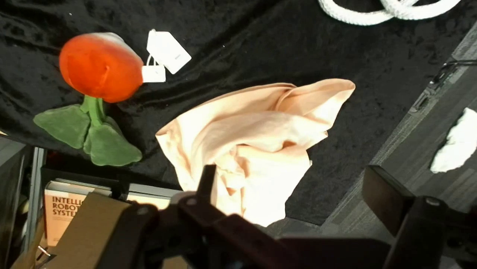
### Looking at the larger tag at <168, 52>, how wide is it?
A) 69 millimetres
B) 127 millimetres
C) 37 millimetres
C

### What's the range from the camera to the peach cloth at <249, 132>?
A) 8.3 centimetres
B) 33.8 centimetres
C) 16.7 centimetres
B

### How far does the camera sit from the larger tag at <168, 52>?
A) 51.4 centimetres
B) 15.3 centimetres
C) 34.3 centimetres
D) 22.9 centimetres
C

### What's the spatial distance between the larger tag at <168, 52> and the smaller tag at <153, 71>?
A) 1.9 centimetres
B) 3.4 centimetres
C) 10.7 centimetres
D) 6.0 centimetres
B

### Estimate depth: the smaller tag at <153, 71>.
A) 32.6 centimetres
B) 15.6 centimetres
A

